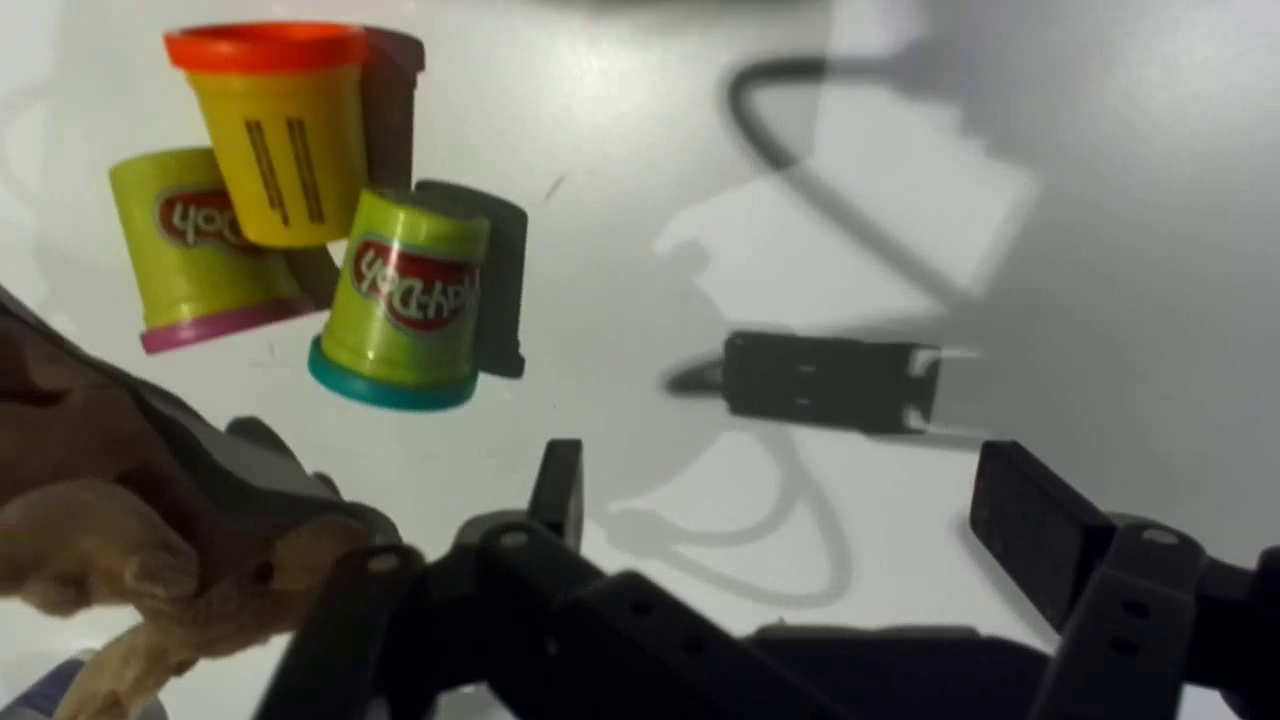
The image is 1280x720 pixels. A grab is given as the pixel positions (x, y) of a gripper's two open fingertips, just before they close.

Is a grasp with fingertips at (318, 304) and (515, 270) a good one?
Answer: Yes

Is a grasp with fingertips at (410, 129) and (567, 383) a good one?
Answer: No

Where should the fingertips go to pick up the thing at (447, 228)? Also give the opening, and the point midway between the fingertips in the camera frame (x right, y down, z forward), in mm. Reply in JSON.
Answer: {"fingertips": [[350, 166], [506, 415]], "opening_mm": 89, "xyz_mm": [-66, -21, 227]}

